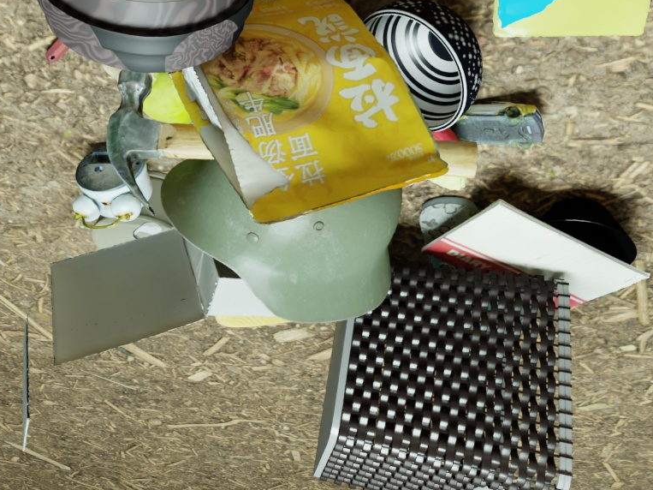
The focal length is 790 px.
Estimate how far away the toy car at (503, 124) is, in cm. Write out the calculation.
Opposite edges: (451, 127), (544, 134)
Physical span ~ 9.4 cm
Span in pixels = sqrt((544 - 451)**2 + (134 - 127)**2) = 93 px
Depth = focal length * physical span / span in pixels = 790 * 9.4 / 93 = 79.8 cm
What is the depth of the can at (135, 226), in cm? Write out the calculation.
Opposite edges: (94, 243), (164, 175)
Physical span ~ 12.6 cm
Span in pixels = sqrt((164 - 94)**2 + (243 - 175)**2) = 98 px
Depth = focal length * physical span / span in pixels = 790 * 12.6 / 98 = 101.6 cm
